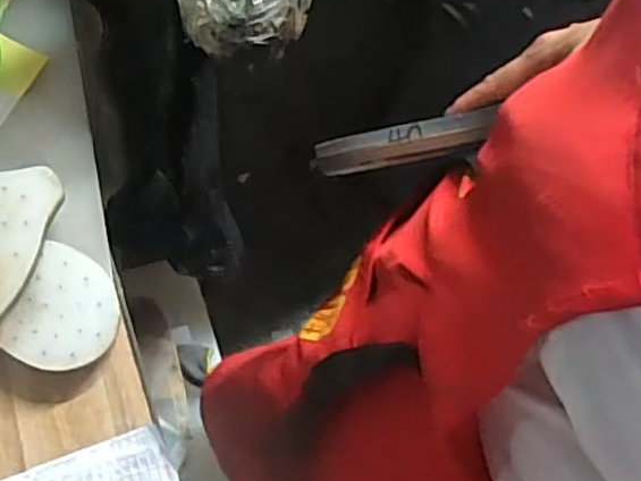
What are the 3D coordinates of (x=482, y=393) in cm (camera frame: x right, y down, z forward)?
(6.1, 5.8, 30.8)

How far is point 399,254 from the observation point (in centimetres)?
46.2

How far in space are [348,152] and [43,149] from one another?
0.27m

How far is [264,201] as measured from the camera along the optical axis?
1515mm

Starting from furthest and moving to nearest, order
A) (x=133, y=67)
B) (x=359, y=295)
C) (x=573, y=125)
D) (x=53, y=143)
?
1. (x=133, y=67)
2. (x=53, y=143)
3. (x=359, y=295)
4. (x=573, y=125)

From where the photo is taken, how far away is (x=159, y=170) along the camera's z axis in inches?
27.26

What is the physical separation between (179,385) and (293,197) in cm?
68.2

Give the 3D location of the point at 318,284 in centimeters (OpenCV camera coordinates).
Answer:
(-1.7, 8.6, 156.2)

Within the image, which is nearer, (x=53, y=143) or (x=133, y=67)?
(x=53, y=143)

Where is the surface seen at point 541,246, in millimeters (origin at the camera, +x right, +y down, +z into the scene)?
(74, 0, 263)

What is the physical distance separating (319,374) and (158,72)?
31.9 cm

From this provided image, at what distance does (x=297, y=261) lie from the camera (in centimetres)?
155.4

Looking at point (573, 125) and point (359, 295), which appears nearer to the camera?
point (573, 125)

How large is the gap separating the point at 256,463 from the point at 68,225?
0.29 meters

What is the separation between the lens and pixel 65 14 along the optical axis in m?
0.64

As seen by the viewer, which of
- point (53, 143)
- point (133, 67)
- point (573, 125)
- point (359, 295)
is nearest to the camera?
point (573, 125)

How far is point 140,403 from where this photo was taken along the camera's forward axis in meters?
0.55

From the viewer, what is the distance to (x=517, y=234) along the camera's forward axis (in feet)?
0.93

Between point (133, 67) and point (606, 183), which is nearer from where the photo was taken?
point (606, 183)

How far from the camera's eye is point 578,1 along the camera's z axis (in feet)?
5.04

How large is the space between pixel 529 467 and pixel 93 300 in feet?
1.06

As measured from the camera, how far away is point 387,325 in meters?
0.46

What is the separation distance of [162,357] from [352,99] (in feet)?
2.60
